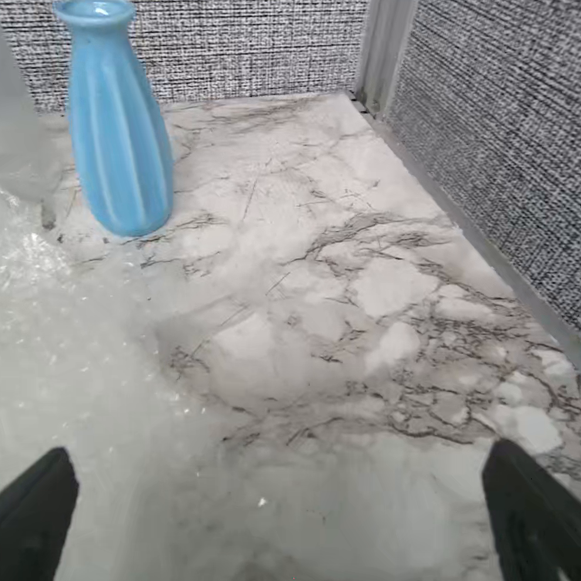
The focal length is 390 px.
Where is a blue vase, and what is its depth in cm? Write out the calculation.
Pixel: (120, 139)
Opposite edges: (68, 122), (158, 107)
Size in pixels = √((158 - 68)² + (122 - 107)²) = 91 px
Physical size ≈ 4.9 cm
Distance from the camera = focal length · physical size / size in pixels = 390 · 4.9 / 91 = 21.0 cm
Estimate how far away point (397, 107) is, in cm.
46.8
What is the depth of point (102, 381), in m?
0.20
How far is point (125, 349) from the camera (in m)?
0.22
